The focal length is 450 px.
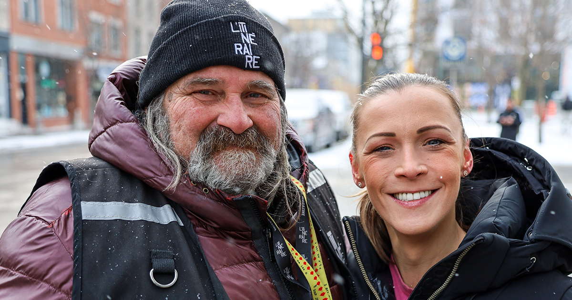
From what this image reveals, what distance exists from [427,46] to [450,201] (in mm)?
26927

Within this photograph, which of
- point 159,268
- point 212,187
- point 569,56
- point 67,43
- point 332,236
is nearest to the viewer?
point 159,268

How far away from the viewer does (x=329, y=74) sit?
63.0 meters

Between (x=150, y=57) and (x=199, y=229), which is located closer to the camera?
(x=199, y=229)

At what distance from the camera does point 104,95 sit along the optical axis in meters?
1.94

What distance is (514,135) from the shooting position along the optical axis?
468 inches

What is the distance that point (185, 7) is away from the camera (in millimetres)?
2012

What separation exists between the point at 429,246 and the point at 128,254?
1258mm

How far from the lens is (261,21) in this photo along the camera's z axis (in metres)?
2.18

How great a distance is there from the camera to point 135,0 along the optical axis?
2786cm

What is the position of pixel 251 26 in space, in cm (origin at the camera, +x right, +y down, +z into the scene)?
(-16, -57, 208)

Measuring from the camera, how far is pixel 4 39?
1928cm

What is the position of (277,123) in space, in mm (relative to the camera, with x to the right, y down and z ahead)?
(-42, -126, 2148)

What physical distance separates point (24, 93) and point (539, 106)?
22.1 metres

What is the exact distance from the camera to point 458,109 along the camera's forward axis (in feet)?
6.69

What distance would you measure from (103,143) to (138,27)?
94.4 ft

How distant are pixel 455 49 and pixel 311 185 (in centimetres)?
1153

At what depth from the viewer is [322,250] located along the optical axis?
7.07 ft

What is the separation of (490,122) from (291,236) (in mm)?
27057

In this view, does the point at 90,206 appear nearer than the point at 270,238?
Yes

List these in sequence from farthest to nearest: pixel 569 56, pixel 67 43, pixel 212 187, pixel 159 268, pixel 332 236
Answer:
pixel 569 56
pixel 67 43
pixel 332 236
pixel 212 187
pixel 159 268

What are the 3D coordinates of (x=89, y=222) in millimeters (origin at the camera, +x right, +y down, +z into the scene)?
(-656, 243, 1504)
